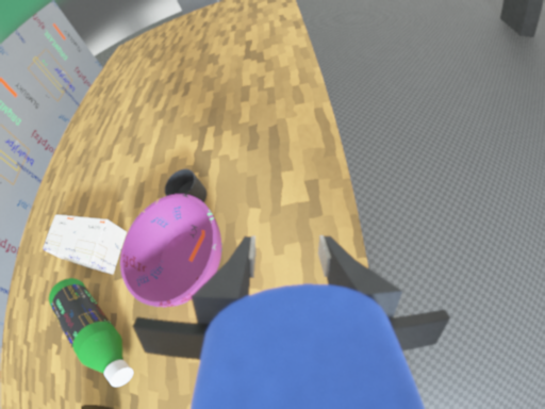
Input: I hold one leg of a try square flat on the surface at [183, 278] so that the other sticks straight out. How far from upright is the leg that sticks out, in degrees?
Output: Approx. 0 deg
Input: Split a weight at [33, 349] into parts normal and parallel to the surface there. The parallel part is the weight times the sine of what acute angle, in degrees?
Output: Approx. 0 deg
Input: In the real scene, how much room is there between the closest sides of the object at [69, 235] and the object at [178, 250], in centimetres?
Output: Approx. 6 centimetres
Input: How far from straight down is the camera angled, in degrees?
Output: Approx. 33 deg
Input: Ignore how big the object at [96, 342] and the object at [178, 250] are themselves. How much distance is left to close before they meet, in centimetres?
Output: Approx. 6 centimetres
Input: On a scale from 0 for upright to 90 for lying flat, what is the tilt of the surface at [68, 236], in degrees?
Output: Approx. 90 deg
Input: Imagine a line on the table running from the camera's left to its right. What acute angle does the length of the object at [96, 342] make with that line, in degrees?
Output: Approx. 34 deg
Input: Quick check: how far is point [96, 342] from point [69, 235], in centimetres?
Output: Approx. 18 centimetres
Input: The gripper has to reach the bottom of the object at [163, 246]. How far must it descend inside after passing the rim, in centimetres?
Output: Approx. 4 centimetres
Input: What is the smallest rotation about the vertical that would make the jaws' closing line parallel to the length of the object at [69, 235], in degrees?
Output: Approx. 10 deg
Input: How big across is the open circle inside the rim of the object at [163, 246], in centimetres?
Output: Approx. 11 centimetres
